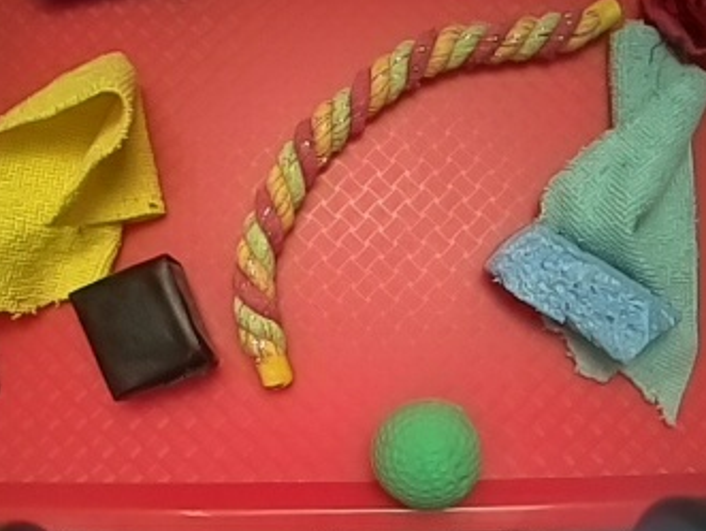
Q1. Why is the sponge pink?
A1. It's not pink; it's blue.

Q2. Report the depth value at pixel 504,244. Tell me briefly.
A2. The picture puts pixel 504,244 at a depth of 11.1in.

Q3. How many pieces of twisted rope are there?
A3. There is one piece of twisted rope.

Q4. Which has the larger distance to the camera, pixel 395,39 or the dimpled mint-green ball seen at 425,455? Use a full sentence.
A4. Looking at pixel 395,39 and the dimpled mint-green ball seen at 425,455, the one further back is pixel 395,39.

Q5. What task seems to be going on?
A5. Picking up objects from a tray

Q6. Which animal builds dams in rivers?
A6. The beaver

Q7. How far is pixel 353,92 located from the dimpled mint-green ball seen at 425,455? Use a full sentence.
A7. In the real scene, pixel 353,92 and the dimpled mint-green ball seen at 425,455 are separated by 5.8in, point to point.

